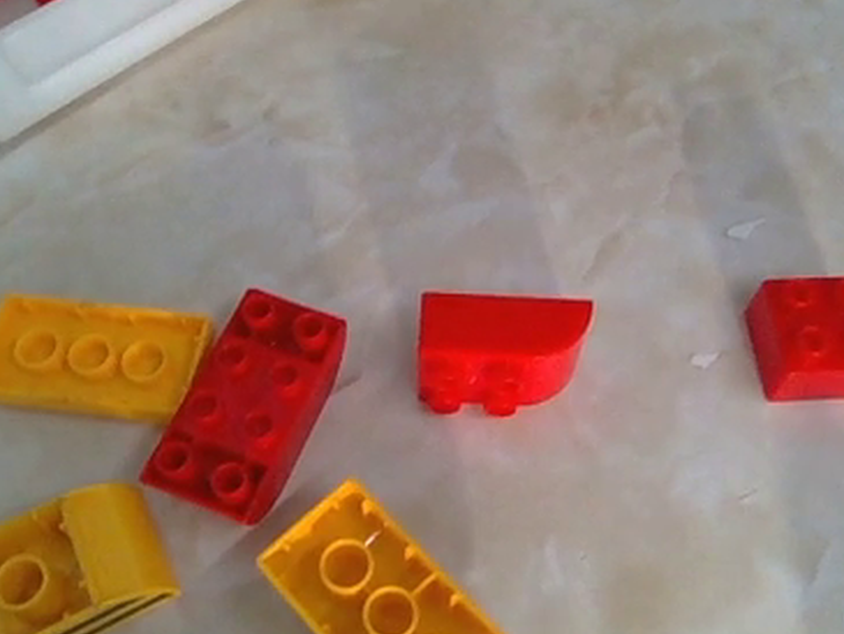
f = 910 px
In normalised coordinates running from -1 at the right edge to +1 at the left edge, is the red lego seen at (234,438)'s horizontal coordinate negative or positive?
Positive.
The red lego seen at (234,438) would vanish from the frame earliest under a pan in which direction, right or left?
Right.
